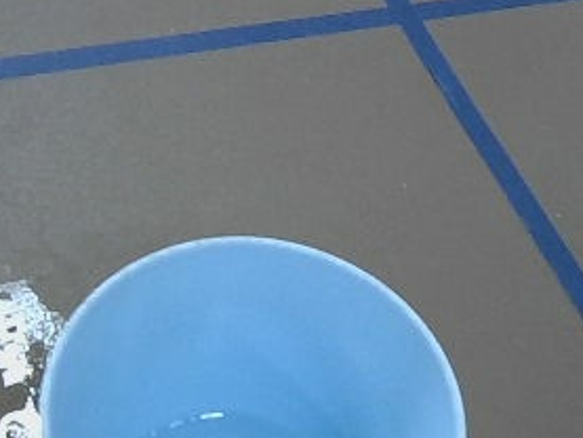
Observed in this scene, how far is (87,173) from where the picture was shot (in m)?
0.311

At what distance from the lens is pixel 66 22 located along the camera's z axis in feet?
1.162

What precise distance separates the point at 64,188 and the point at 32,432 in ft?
0.279

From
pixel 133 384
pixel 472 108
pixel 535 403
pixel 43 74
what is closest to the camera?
pixel 133 384

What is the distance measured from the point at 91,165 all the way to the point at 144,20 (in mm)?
74

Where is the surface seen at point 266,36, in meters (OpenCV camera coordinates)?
(-0.009, -0.067, 0.367)

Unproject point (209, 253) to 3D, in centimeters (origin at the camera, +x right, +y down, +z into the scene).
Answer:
(-1.6, 0.7, 19.4)

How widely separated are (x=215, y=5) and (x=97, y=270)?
0.429 ft

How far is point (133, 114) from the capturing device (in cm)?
33.1

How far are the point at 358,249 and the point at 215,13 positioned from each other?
0.116 m

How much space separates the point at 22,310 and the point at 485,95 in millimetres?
188

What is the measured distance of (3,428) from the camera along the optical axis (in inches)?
9.90

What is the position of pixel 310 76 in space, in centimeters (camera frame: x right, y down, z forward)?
(0.7, -5.1, 35.6)

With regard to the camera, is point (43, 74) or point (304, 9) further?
point (304, 9)

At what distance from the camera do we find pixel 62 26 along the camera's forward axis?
35.2 cm

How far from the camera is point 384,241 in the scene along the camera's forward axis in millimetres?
313

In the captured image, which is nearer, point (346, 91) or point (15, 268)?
point (15, 268)

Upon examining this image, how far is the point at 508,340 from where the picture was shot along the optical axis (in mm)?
296

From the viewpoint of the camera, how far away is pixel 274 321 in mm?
209

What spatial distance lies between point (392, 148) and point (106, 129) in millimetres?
98

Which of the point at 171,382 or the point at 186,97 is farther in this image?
the point at 186,97

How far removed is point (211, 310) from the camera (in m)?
0.206

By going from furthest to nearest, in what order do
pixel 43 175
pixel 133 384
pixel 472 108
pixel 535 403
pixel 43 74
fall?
pixel 472 108
pixel 43 74
pixel 43 175
pixel 535 403
pixel 133 384
